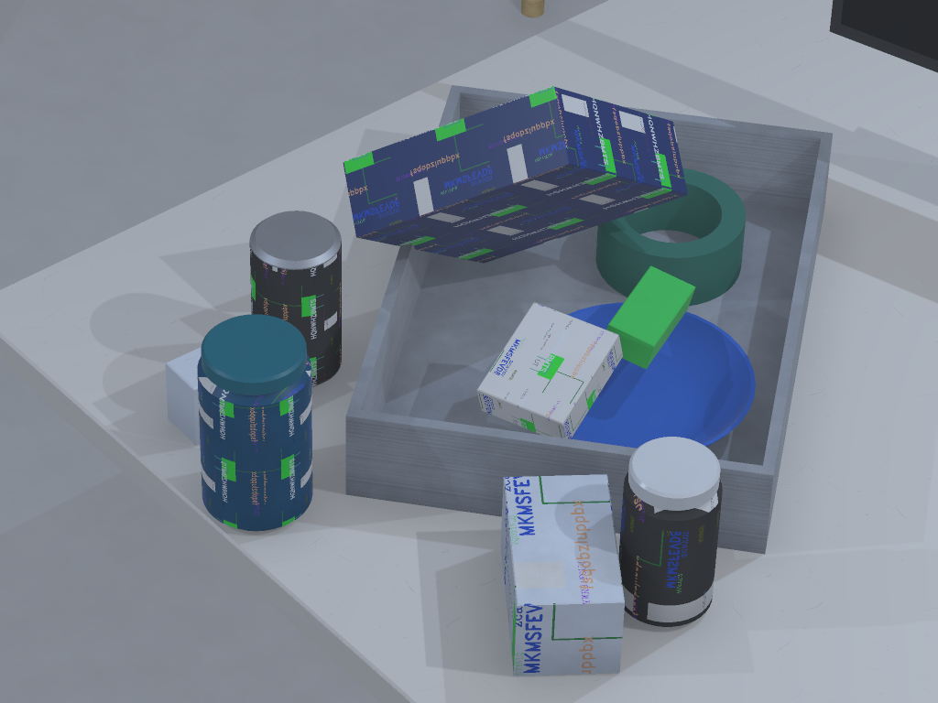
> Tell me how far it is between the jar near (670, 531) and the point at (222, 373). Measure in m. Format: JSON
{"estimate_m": 0.32}
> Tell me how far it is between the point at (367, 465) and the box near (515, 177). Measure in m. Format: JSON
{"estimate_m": 0.23}
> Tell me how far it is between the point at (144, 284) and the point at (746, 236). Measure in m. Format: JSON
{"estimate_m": 0.47}
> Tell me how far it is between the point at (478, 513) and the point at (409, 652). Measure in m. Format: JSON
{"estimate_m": 0.15}
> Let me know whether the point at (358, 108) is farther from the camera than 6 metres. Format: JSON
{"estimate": false}
